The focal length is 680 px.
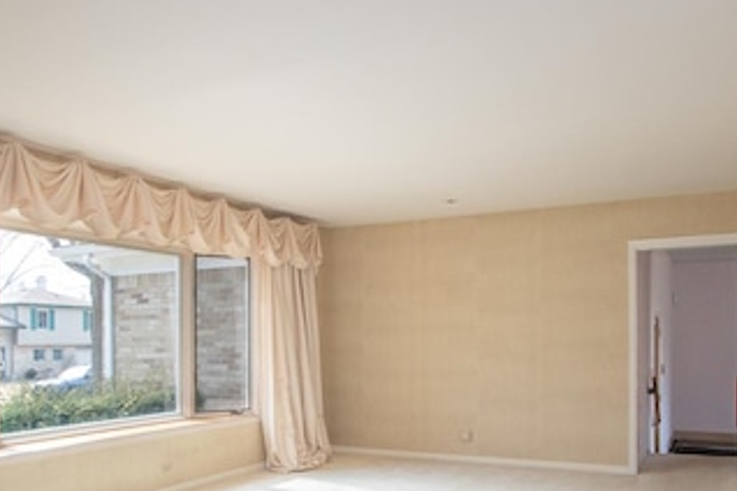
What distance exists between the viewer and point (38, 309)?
481 cm

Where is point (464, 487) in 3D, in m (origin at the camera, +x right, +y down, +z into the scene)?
(0.81, 2.05, 5.49)

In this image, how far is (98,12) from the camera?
281cm

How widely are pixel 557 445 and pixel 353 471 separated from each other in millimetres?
1962

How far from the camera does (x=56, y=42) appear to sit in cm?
307

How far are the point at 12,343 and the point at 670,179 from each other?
5.09 metres

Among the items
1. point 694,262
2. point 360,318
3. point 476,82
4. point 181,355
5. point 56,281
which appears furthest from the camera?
point 694,262

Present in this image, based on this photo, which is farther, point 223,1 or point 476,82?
point 476,82

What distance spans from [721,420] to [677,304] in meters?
1.84

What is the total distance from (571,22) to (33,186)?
3.29m

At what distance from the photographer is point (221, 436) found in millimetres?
5978

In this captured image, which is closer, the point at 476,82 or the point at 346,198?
the point at 476,82

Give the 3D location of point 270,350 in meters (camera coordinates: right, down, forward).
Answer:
(-0.94, 1.03, 6.43)

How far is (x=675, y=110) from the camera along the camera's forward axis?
3925 millimetres

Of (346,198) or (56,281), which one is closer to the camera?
(56,281)

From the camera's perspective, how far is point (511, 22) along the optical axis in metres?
2.89

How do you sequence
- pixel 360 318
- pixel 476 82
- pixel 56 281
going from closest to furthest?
pixel 476 82
pixel 56 281
pixel 360 318

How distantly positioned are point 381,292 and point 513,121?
3527mm

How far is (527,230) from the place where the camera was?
6.68 m

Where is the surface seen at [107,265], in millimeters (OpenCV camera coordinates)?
(-2095, 183, 5490)

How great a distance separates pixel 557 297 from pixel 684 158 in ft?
6.32

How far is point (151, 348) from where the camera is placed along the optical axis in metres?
5.81

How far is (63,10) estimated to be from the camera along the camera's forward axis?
2.79m
